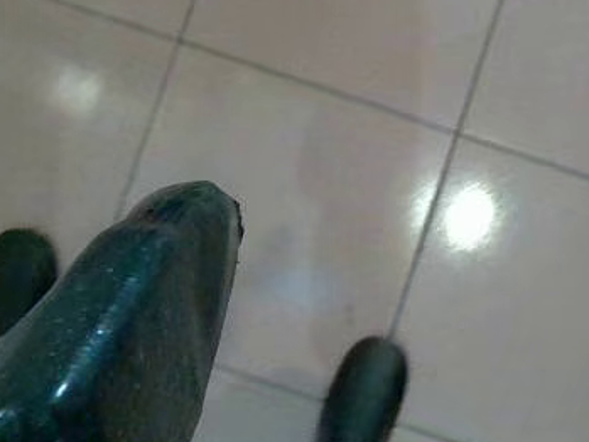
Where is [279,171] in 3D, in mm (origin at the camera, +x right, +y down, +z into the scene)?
(-13, -48, 664)

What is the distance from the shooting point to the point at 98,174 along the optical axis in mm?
671

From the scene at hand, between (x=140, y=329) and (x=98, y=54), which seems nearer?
(x=140, y=329)

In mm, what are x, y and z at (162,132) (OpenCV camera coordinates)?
(-123, -85, 669)

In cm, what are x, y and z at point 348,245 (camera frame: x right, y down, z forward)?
(5.3, 2.3, 65.9)

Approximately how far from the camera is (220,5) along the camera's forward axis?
2.189 feet

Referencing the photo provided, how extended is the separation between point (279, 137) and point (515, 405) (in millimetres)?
344

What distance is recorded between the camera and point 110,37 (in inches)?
26.46

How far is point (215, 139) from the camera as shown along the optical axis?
0.667m

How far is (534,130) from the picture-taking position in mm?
651

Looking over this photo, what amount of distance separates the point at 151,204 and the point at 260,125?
583mm

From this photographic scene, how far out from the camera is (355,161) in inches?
25.98

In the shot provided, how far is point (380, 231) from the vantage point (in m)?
0.658

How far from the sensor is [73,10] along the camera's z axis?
67.5cm

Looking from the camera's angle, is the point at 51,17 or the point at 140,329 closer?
the point at 140,329

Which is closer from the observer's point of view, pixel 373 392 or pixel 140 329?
pixel 140 329

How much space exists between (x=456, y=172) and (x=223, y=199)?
0.581 m

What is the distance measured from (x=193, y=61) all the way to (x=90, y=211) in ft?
0.562

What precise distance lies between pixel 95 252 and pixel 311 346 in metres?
0.592

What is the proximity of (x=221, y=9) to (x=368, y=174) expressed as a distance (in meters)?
0.214

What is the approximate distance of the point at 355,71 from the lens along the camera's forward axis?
0.660 meters
